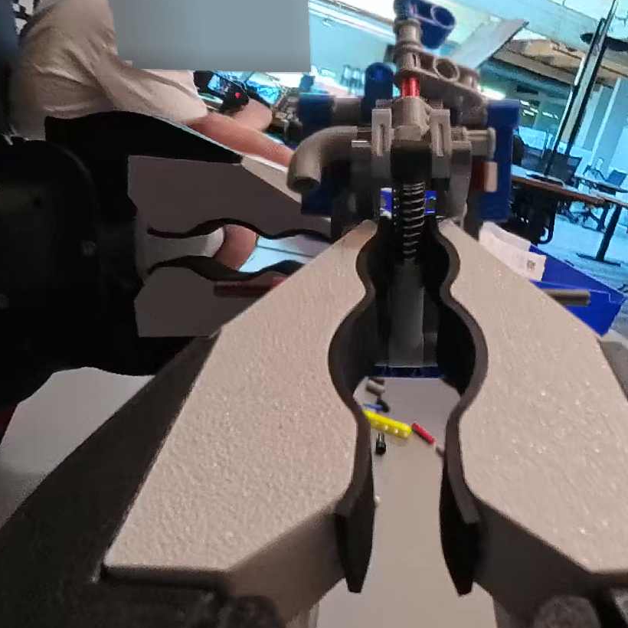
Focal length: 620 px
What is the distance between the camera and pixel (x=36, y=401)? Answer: About 410 mm
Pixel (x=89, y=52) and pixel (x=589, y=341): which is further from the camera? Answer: Pixel (x=89, y=52)
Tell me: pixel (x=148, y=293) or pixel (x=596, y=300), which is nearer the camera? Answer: Pixel (x=148, y=293)
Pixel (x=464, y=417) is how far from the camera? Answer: About 80 mm
